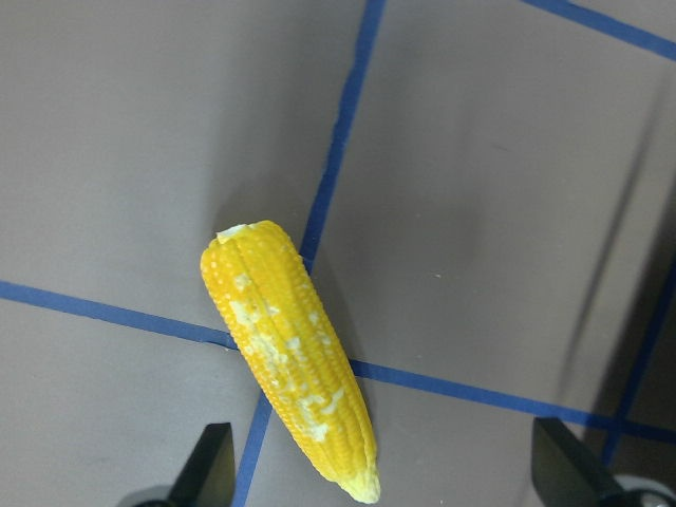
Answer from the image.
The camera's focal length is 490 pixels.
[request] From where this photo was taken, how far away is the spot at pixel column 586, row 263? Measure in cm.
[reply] about 31.9 cm
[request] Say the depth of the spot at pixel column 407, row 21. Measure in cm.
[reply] about 27.5 cm
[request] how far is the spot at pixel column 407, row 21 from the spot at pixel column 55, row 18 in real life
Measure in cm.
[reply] about 18.5 cm
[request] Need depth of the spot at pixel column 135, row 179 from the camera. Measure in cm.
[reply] about 27.0 cm
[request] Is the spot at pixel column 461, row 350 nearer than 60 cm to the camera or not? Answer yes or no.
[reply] yes
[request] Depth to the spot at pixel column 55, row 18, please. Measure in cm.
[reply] about 25.0 cm
